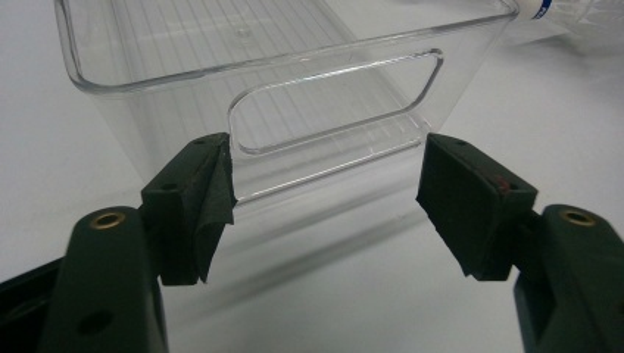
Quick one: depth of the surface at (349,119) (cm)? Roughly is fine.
19

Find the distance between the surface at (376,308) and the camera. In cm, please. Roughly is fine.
13

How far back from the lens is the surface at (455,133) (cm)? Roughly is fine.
20

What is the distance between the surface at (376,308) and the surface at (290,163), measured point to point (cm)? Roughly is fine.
8

